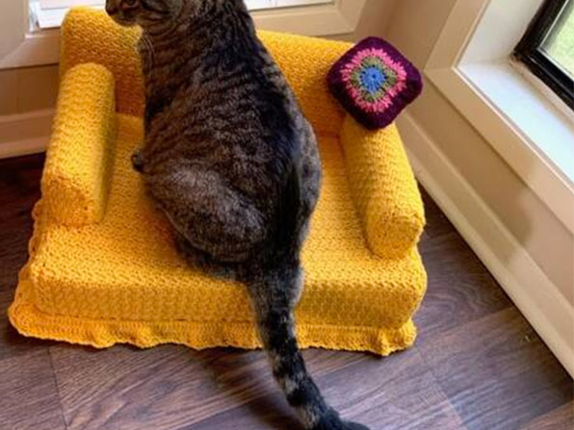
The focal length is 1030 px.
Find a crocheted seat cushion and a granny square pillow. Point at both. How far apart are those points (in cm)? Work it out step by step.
Crocheted seat cushion: at (140, 259), depth: about 137.0 cm
Granny square pillow: at (374, 82), depth: about 149.6 cm
Offset in the image plane: about 40.5 cm
Depth offset = 149.6 - 137.0 = 12.6 cm
Total distance = sqrt(offset in the image plane^2 + depth offset^2) = sqrt(40.5^2 + 12.6^2) = 42.4 cm
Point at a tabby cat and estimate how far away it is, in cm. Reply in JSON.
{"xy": [225, 151], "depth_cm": 133.7}
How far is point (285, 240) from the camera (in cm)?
135.1
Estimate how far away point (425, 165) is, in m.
1.76
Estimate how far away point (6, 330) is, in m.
1.40
